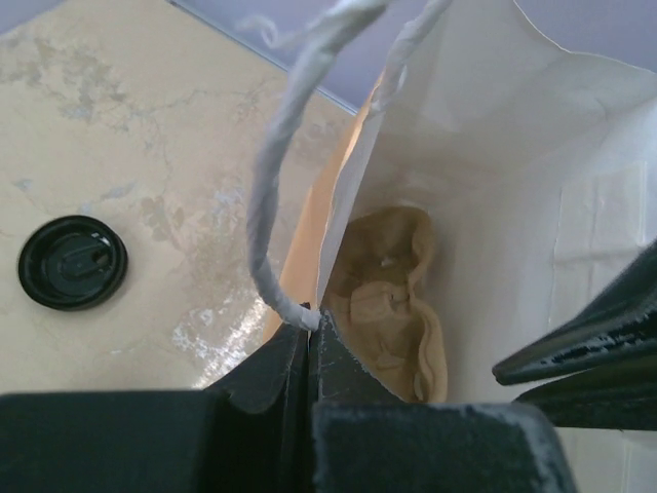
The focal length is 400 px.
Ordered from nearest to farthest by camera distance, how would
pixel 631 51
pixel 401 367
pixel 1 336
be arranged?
pixel 401 367 → pixel 1 336 → pixel 631 51

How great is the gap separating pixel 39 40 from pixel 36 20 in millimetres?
37

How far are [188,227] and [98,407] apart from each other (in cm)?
44.0

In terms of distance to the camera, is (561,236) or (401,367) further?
(401,367)

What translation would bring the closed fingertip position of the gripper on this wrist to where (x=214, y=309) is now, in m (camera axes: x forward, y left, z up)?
(0.267, 0.118, -0.038)

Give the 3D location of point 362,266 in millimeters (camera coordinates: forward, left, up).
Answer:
(313, -22, -13)

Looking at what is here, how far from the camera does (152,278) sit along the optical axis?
1.358 ft

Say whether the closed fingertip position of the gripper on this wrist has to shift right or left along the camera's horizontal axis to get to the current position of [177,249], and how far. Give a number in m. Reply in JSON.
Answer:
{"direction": "left", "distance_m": 0.164}

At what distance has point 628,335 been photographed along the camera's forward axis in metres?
0.091

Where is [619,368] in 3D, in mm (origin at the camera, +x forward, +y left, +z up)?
(93, -67, -28)

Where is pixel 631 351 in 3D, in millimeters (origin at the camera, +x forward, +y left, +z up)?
(92, -69, -24)

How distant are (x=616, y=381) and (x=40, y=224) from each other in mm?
492

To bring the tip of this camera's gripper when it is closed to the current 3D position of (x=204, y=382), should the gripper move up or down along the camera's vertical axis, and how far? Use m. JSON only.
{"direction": "down", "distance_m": 0.104}

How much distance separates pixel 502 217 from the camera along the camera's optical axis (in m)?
0.261

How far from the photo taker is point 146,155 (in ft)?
1.549

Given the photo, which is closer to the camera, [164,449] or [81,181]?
[164,449]

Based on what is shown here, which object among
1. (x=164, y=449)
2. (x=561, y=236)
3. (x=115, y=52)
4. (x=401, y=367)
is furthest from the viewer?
(x=115, y=52)

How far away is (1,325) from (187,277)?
0.546 ft

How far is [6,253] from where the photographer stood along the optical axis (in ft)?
1.282

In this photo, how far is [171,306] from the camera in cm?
40.7

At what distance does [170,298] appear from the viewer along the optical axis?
41.0 cm

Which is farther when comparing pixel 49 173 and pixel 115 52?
pixel 115 52

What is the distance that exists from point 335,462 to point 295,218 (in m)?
0.457

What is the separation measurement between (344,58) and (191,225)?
33.0cm

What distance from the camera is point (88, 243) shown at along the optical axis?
390mm

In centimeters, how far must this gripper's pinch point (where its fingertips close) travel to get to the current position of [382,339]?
14.0

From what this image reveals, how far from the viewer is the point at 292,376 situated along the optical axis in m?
0.083
